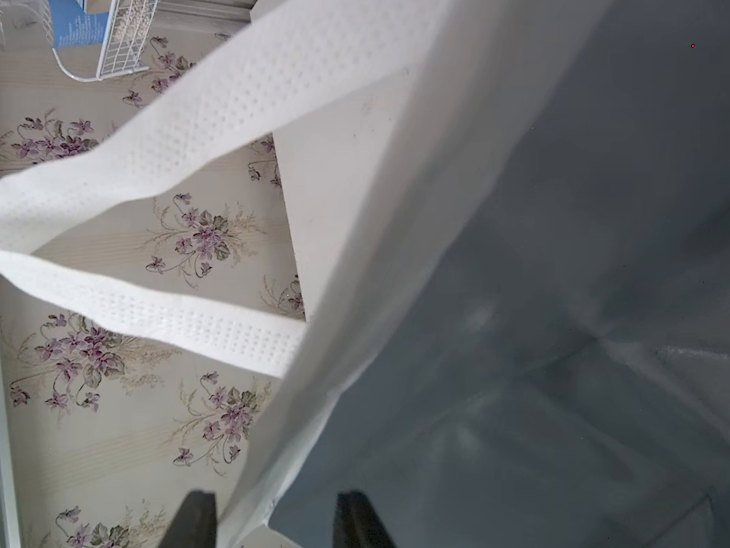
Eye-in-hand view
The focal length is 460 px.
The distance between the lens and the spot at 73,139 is 0.52 m.
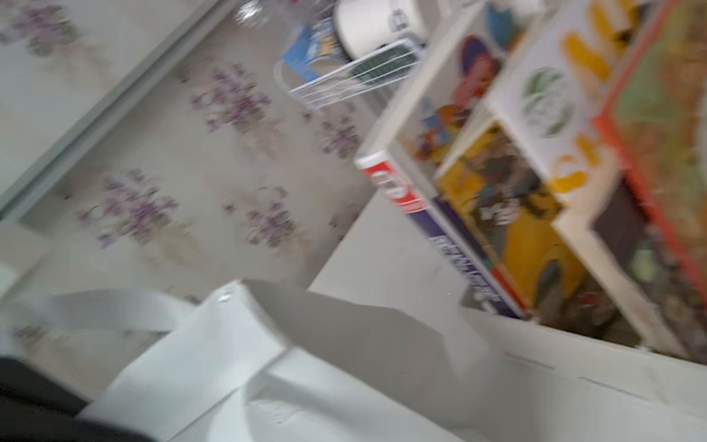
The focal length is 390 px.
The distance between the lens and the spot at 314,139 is 0.81 m.
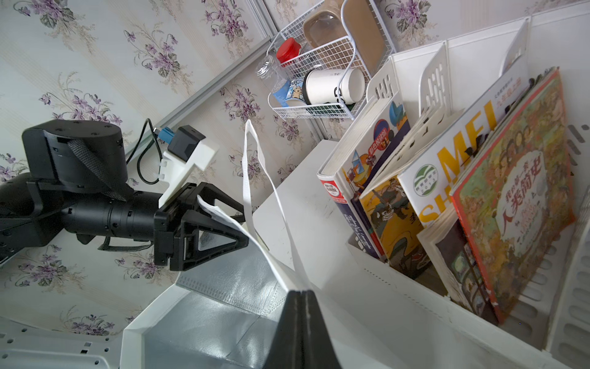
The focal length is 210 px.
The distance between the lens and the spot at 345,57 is 0.42 m.
